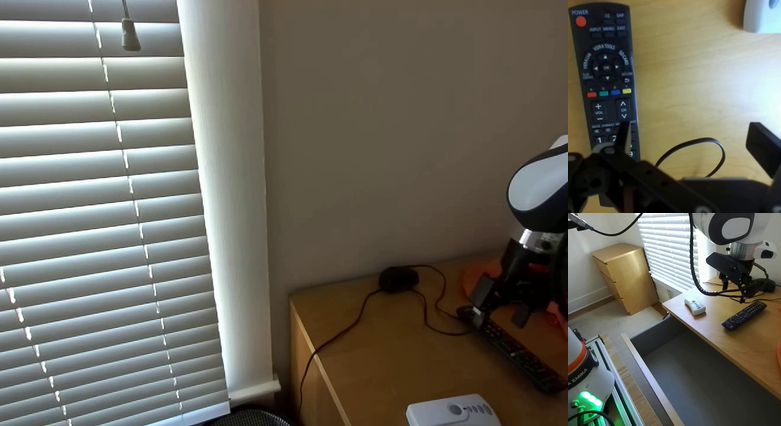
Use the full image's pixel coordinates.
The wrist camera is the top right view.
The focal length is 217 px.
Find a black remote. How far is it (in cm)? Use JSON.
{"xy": [608, 85], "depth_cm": 19.6}
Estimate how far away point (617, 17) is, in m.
0.179
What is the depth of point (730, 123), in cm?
26.4
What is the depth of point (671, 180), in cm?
8.7
